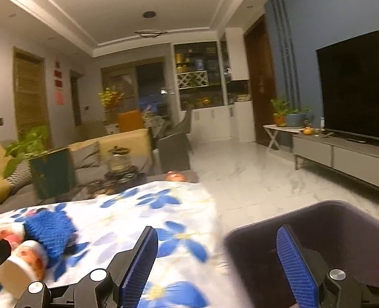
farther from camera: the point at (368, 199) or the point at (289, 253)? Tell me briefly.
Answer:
The point at (368, 199), by depth.
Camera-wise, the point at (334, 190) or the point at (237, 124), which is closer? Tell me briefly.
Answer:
The point at (334, 190) is nearer.
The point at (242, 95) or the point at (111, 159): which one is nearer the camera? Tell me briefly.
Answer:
The point at (111, 159), it seems.
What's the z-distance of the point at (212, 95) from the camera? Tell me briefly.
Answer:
The point at (212, 95) sits about 5.03 m away.
